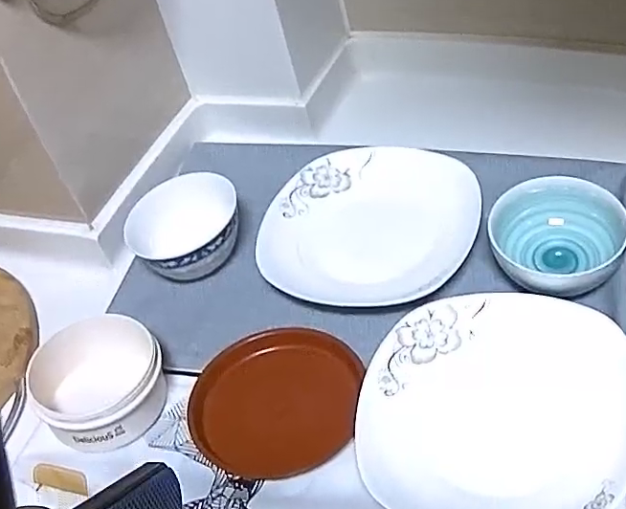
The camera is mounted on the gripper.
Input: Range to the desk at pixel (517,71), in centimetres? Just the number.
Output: 81
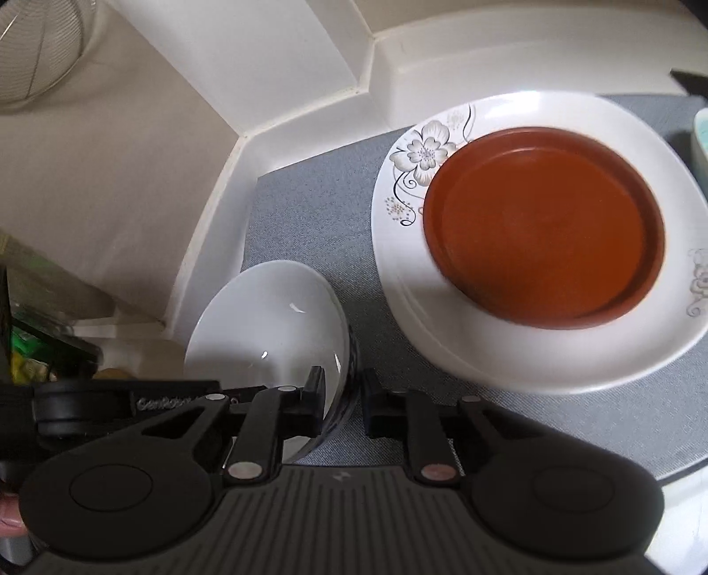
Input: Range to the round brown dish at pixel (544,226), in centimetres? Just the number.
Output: 17
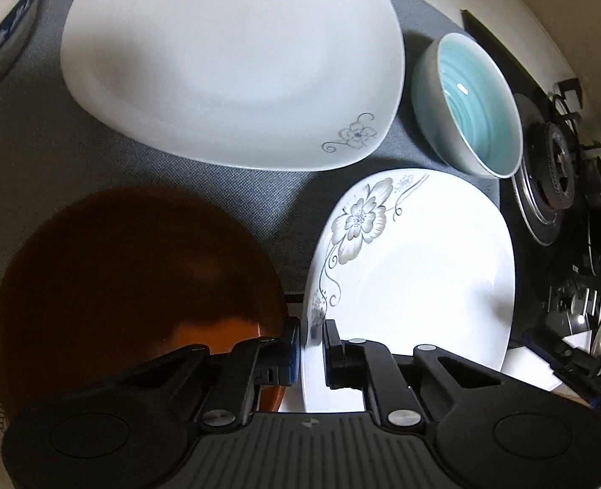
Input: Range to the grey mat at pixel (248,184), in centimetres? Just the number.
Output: 15
